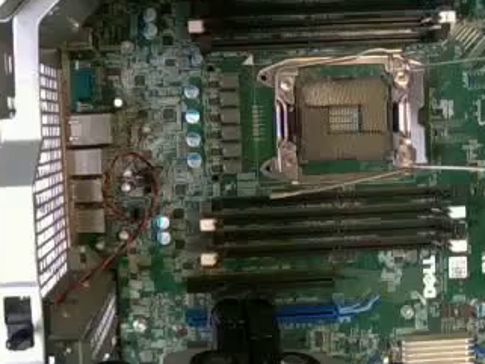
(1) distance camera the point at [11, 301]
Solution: 210 mm
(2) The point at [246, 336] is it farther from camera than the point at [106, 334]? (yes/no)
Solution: No
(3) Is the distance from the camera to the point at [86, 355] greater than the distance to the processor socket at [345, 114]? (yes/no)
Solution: No
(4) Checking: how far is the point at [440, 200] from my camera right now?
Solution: 370 mm
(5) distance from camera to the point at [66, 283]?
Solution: 316 mm
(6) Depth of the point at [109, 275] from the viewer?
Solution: 358 mm
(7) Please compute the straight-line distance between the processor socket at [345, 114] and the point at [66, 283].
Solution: 189 mm
